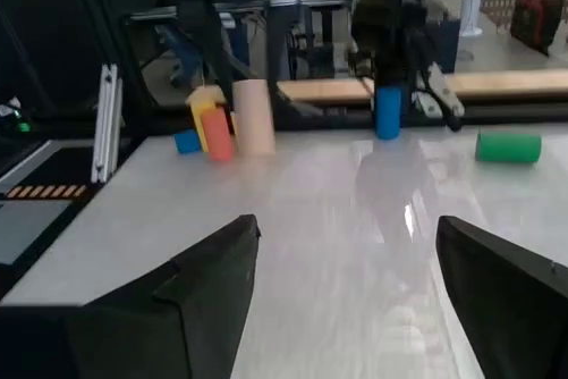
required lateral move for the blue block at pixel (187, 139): Left.
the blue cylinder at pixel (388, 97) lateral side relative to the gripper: Right.
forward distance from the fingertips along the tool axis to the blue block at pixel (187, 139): 362 mm.
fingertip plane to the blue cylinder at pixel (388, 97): 360 mm.
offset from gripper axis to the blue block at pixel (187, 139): 170 mm left, then 69 mm down.
